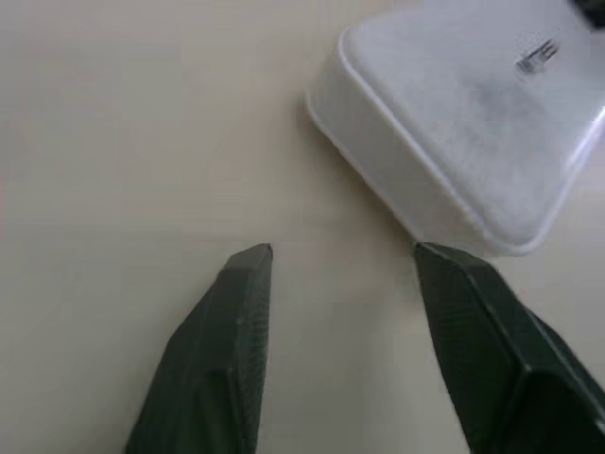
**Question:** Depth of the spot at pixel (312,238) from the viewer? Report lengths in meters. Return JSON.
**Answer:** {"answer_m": 0.115}

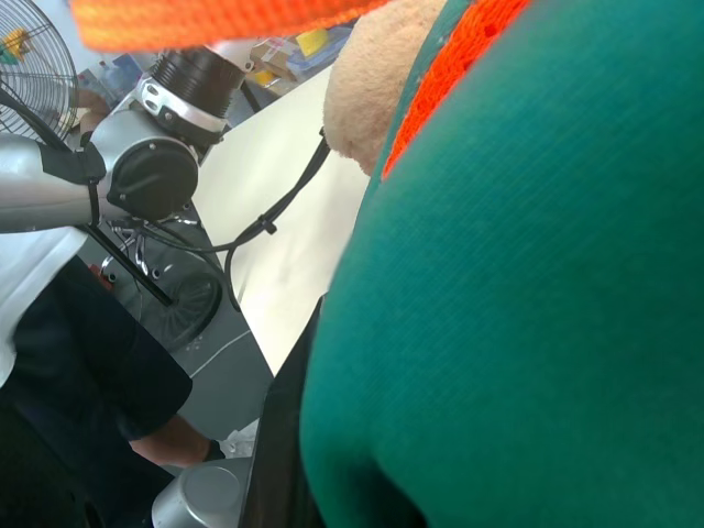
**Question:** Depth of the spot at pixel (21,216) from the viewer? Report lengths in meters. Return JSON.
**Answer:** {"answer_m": 0.274}

